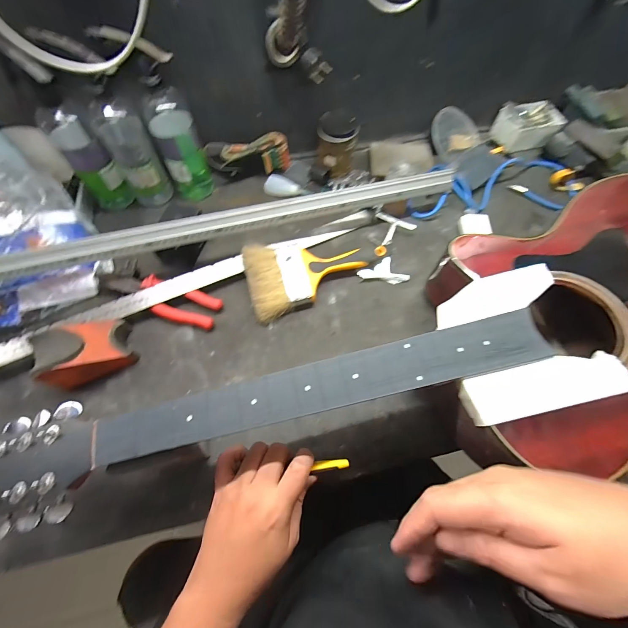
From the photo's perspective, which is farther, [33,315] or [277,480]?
[33,315]

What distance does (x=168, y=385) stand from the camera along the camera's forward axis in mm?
418

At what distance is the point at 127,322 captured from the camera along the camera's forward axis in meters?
0.447

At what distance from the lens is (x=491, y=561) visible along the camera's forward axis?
20.0 centimetres

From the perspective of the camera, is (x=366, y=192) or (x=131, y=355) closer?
(x=131, y=355)

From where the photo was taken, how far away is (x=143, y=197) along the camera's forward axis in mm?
572

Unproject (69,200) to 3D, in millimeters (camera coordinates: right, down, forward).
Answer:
(-379, -176, 472)

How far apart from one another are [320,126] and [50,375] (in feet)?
1.797

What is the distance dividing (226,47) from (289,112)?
0.446ft

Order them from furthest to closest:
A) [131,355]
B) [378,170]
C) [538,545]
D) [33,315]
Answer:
[378,170], [33,315], [131,355], [538,545]

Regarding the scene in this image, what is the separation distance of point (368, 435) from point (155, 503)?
0.271m

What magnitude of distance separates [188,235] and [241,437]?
29.4 centimetres

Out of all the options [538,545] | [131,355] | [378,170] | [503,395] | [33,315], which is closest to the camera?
[538,545]

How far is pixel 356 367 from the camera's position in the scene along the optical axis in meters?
0.309

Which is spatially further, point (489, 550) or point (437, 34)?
point (437, 34)

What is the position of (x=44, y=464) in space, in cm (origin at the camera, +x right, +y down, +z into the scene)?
(-25.9, 14.4, 29.3)

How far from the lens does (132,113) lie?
0.446 meters

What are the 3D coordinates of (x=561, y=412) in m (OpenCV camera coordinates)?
(0.242, 0.096, 0.297)

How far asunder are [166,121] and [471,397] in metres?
0.556

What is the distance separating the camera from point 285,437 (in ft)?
1.275

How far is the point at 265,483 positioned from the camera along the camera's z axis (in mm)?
311

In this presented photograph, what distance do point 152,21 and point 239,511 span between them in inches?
22.42

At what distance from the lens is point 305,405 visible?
296 mm
